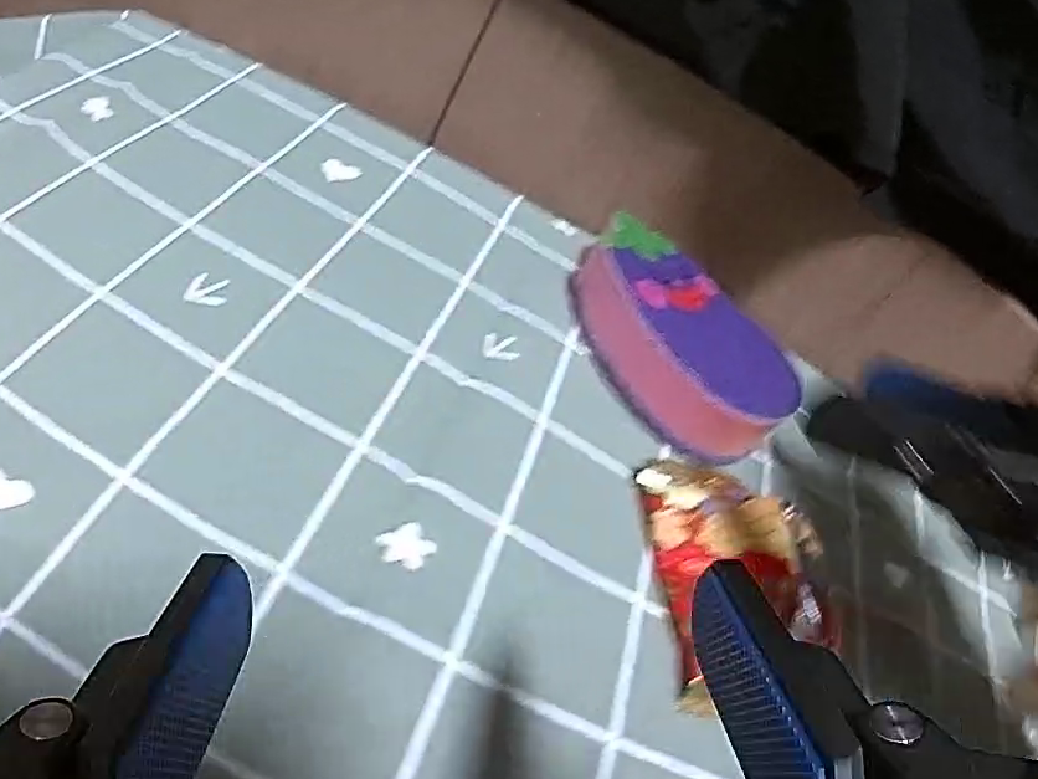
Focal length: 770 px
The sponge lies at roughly 0.260 m from the camera.
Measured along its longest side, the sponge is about 0.099 m.
